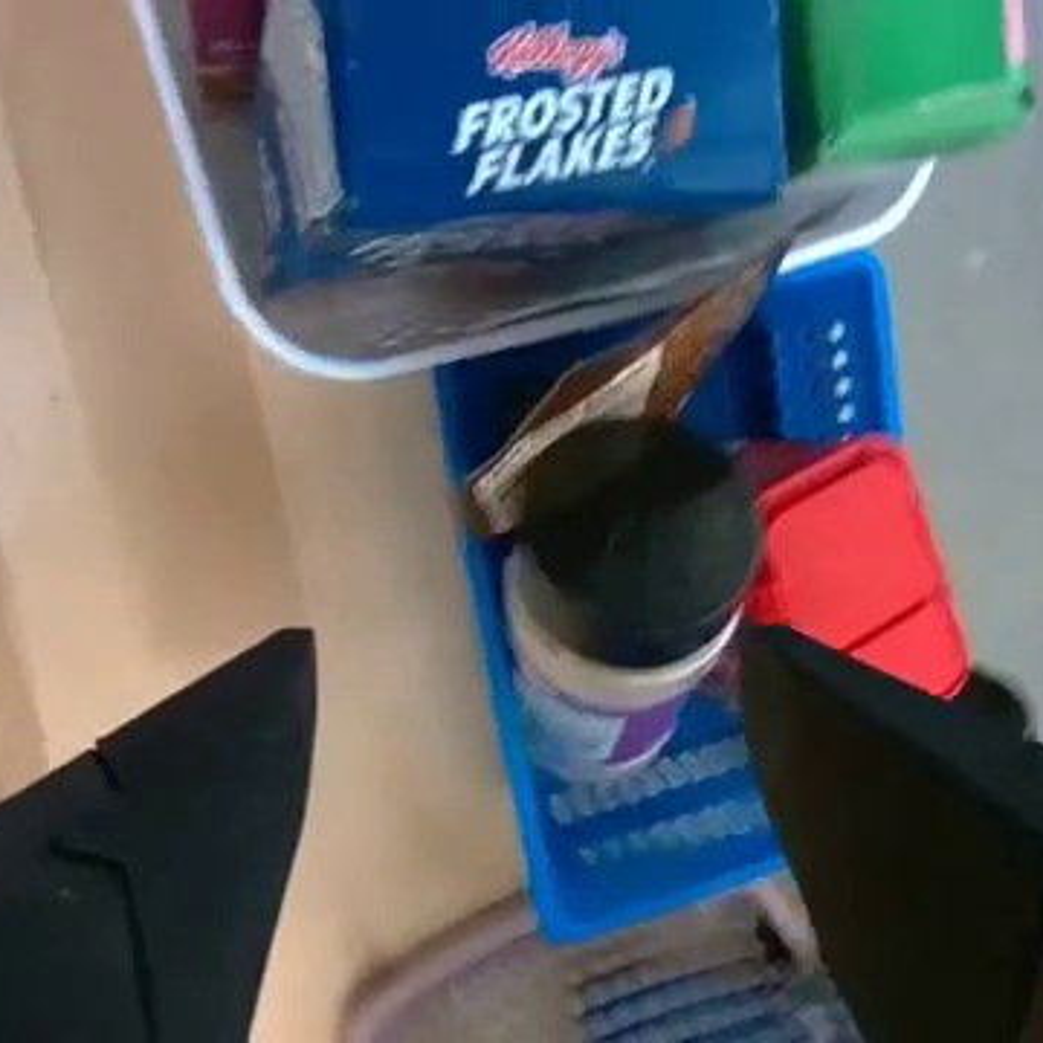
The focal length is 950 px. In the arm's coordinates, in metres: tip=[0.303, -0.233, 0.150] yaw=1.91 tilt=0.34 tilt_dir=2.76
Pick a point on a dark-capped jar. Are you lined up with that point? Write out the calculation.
Dark-capped jar: pixel (618, 580)
Spot straight below the gripper: (371, 521)
Error right in the image ~ 0.026 m
Error up in the image ~ 0.002 m
Image right, in the arm's axes = (cos(yaw), sin(yaw)) = (cos(1.91), sin(1.91)) = (-0.333, 0.943)
Image up, in the arm's axes = (-sin(yaw), cos(yaw)) = (-0.943, -0.333)
Move = error right * image right + error up * image up = 0.026 * (-0.333, 0.943) + 0.002 * (-0.943, -0.333) = (-0.011, 0.024) m
Goal = tip + move = (0.303, -0.233) + (-0.011, 0.024) = (0.292, -0.209) m
Distance to move = sqrt((-0.011)**2 + 0.024**2) = 0.026 m
Lined up (within 0.02 m)? 0.026 >= 0.02, so no
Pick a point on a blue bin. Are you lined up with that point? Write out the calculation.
Blue bin: pixel (812, 407)
Spot straight below the gripper: (371, 521)
Error right in the image ~ 0.115 m
Error up in the image ~ 0.032 m
Image right, in the arm's axes = (cos(yaw), sin(yaw)) = (cos(1.91), sin(1.91)) = (-0.333, 0.943)
Image up, in the arm's axes = (-sin(yaw), cos(yaw)) = (-0.943, -0.333)
Move = error right * image right + error up * image up = 0.115 * (-0.333, 0.943) + 0.032 * (-0.943, -0.333) = (-0.068, 0.098) m
Goal = tip + move = (0.303, -0.233) + (-0.068, 0.098) = (0.235, -0.135) m
Distance to move = sqrt((-0.068)**2 + 0.098**2) = 0.119 m
Lined up (within 0.02 m)? 0.119 >= 0.02, so no
